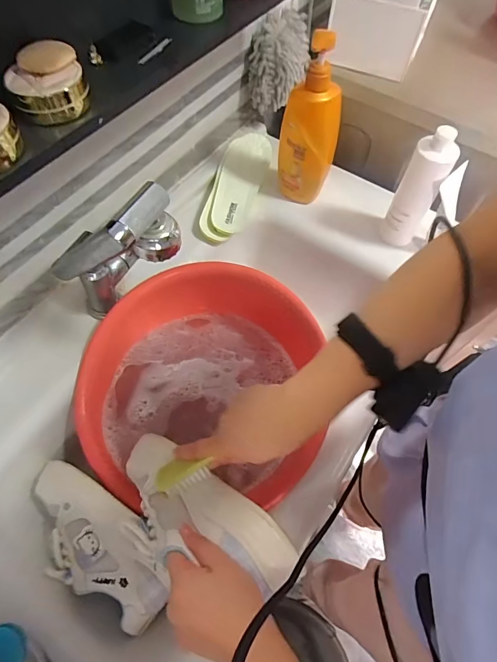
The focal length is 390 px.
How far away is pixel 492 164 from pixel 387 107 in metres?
0.210

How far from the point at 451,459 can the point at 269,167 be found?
25.90 inches

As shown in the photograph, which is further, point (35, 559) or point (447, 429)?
point (35, 559)

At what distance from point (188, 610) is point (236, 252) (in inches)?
21.62

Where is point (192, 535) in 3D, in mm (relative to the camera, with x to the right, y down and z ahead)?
(-53, 194, 364)

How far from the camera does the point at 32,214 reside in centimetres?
50.0

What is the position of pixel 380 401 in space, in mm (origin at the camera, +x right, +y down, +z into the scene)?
(124, 66, 364)

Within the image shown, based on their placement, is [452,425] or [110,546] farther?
[110,546]

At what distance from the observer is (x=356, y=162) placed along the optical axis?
2.531 ft

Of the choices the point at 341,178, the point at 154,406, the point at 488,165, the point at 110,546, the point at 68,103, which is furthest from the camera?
the point at 341,178

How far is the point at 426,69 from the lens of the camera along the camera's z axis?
2.351ft

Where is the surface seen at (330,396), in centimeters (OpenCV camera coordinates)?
(7.7, 6.1, 36.5)

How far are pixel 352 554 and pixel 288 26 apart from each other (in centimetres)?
132.4

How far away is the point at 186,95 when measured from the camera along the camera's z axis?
0.618 metres

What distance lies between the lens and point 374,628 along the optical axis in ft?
1.518

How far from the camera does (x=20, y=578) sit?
0.448 metres

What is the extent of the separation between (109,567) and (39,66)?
0.539m

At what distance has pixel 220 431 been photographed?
0.397 metres

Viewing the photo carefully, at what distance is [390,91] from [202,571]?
79.4 cm

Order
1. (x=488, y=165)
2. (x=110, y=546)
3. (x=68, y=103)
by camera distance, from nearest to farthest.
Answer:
(x=68, y=103), (x=110, y=546), (x=488, y=165)

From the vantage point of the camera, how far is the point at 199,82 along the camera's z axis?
622 millimetres

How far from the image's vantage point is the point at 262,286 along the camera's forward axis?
572mm

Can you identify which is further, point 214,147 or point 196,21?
point 214,147
